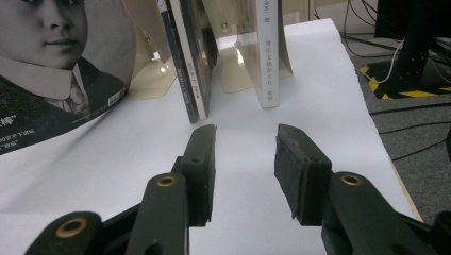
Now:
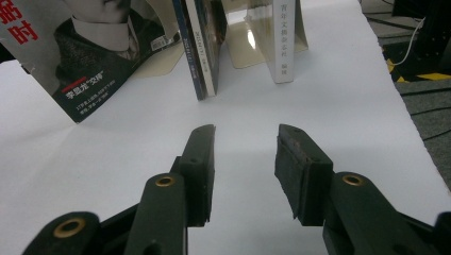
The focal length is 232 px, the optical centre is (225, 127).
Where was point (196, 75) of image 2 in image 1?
[188, 101]
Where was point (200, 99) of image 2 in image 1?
[192, 122]
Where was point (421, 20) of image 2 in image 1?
[401, 41]
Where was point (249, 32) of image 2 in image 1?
[239, 58]
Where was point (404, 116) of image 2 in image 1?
[377, 141]
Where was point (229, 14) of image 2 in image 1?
[219, 39]
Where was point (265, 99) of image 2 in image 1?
[253, 123]
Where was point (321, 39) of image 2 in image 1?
[305, 66]
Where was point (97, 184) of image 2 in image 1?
[92, 206]
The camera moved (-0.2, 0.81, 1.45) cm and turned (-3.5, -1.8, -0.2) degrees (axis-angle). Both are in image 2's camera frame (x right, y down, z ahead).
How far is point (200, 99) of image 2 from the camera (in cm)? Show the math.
In image 1: (192, 122)
Lens distortion: small
Without the rotation = (192, 122) rotated by (3.5, 1.8, 0.2) degrees = (199, 108)
Disparity in y = 108 - 99 = 9 px, too small to triangulate
Depth by eye ≈ 23.9 cm
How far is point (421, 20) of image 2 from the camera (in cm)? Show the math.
In image 1: (401, 41)
Lens distortion: small
Without the rotation = (401, 41) rotated by (3.5, 1.8, 0.2) degrees = (418, 23)
Disparity in x = 418 - 421 = -3 px, too small to triangulate
Depth by eye ≈ 112.7 cm
